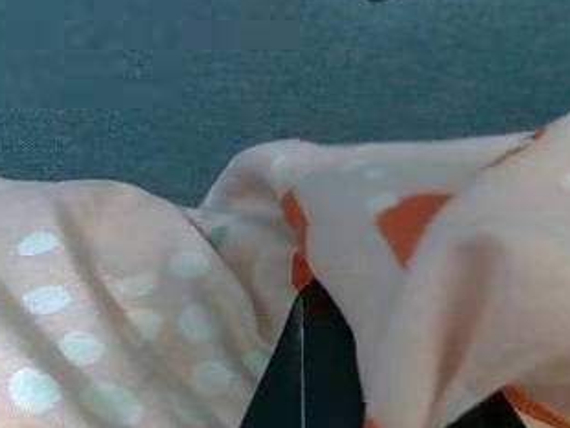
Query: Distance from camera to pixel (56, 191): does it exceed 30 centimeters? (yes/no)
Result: No
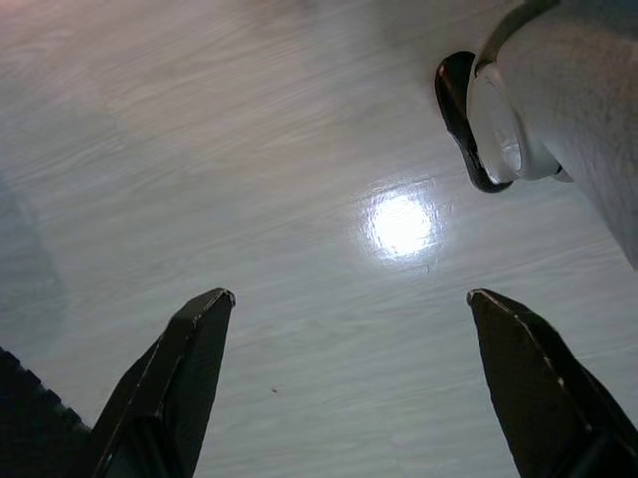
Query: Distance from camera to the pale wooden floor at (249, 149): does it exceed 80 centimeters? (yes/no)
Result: No
